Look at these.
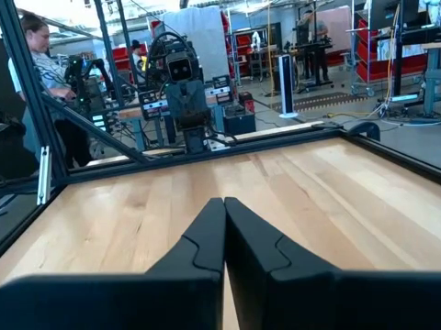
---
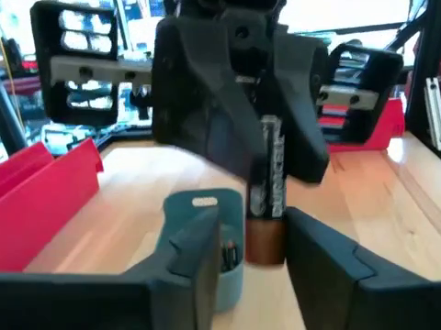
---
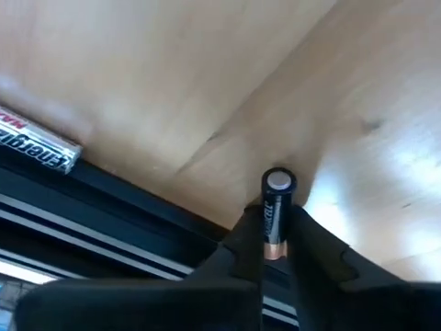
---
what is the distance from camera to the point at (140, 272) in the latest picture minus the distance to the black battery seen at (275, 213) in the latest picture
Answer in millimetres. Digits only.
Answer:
28
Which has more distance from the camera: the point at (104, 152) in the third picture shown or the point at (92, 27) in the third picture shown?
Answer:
point at (104, 152) in the third picture shown
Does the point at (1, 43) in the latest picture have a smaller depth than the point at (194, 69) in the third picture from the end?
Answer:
Yes.
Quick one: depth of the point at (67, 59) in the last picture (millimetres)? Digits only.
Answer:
67
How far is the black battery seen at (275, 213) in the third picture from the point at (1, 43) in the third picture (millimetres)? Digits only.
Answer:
79
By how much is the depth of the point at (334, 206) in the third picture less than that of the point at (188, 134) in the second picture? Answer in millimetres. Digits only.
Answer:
44
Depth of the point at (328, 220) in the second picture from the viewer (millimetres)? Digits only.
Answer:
424
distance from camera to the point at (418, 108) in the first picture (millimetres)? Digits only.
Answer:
3918
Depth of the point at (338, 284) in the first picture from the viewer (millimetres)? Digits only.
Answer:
41
